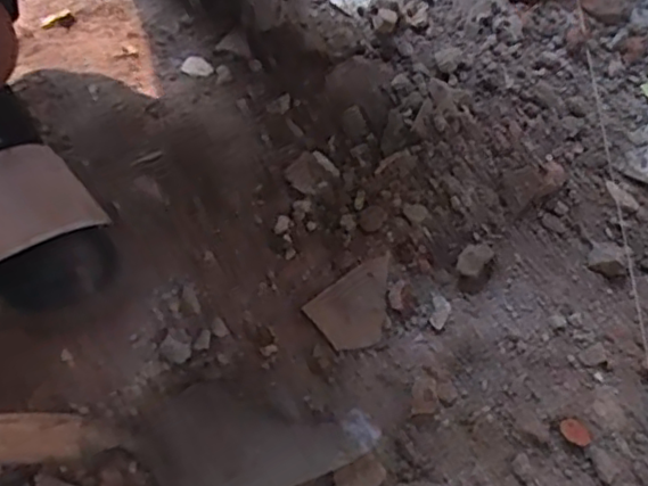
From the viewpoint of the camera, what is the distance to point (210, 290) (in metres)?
0.565

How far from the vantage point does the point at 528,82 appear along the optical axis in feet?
2.014

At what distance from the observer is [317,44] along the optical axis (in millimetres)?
667

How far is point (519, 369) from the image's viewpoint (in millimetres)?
515

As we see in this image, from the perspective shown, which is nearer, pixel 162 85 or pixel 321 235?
pixel 321 235

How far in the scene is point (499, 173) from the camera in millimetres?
583

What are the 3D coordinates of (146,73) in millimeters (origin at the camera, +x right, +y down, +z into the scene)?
(-161, -156, 686)

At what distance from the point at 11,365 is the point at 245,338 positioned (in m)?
0.172

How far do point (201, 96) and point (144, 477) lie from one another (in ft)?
1.123

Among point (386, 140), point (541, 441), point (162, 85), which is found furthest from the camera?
point (162, 85)

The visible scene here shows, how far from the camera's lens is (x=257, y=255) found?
0.579 meters

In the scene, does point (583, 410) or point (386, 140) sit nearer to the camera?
point (583, 410)

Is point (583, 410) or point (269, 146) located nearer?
point (583, 410)

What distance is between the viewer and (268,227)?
59.1cm

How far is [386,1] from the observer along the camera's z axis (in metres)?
0.660

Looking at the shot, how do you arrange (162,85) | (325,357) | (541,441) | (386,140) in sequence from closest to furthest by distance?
(541,441), (325,357), (386,140), (162,85)

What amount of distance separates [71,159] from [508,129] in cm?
37.7

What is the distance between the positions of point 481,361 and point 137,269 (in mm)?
284

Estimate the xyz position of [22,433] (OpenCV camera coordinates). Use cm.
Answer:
(-19.0, 12.3, 46.3)

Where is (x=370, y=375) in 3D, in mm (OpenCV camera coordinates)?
(38, 104, 534)

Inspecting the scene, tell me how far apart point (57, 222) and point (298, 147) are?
20.3cm

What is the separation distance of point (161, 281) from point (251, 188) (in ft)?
0.360

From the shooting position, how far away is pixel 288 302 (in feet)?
1.831
